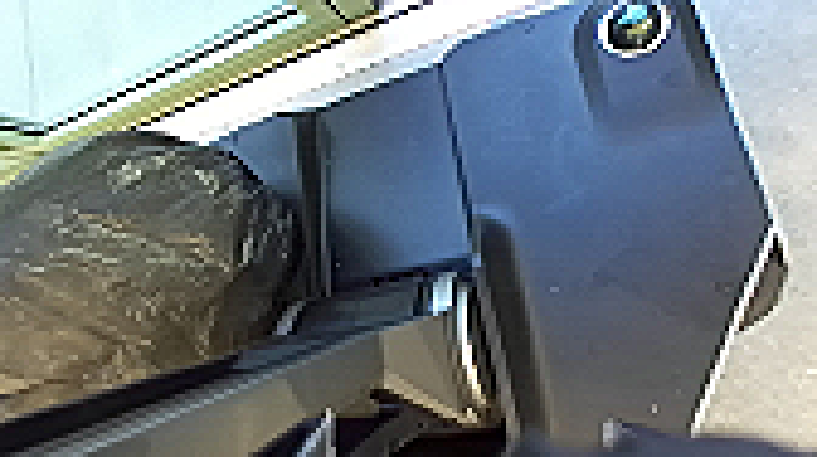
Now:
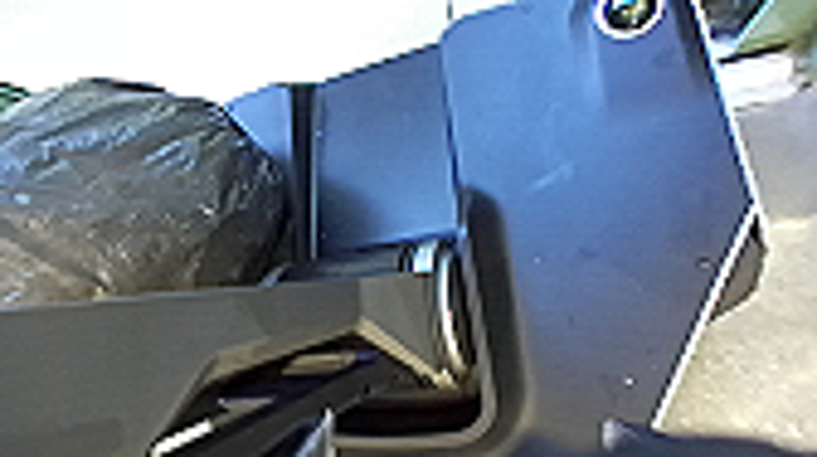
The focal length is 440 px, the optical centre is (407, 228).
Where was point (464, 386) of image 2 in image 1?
[488, 421]
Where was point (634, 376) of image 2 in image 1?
[658, 403]
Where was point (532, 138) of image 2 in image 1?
[542, 163]
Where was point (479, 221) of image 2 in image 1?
[492, 250]
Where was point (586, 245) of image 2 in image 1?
[602, 271]
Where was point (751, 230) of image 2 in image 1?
[770, 253]
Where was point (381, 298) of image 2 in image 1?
[403, 348]
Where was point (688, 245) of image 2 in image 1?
[707, 268]
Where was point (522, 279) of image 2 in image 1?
[540, 308]
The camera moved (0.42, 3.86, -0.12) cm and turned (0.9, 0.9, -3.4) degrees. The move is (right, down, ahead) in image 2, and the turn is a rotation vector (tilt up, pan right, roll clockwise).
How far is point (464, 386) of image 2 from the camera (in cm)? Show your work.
In image 1: (488, 421)
Lens distortion: small
Corrected for the turn = (488, 421) rotated by (-0.9, -0.9, 3.4) degrees = (470, 433)
Parallax in y = 433 - 386 = 47 px
Pixels from centre = 433 - 228 = 205 px
Depth = (focal length * move down - pixels from centre * move ahead) / parallax = (440 * 3.86 - 205 * (-0.12)) / 47 = (1698.4 - (-24.6)) / 47 = 1723 / 47 = 36.7 cm
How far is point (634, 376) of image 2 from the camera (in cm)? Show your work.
In image 1: (658, 403)
Lens distortion: small
Corrected for the turn = (658, 403) rotated by (-0.9, -0.9, 3.4) degrees = (640, 424)
Parallax in y = 424 - 376 = 48 px
Pixels from centre = 424 - 228 = 196 px
Depth = (focal length * move down - pixels from centre * move ahead) / parallax = (440 * 3.86 - 196 * (-0.12)) / 48 = (1698.4 - (-23.52)) / 48 = 1721.92 / 48 = 35.9 cm
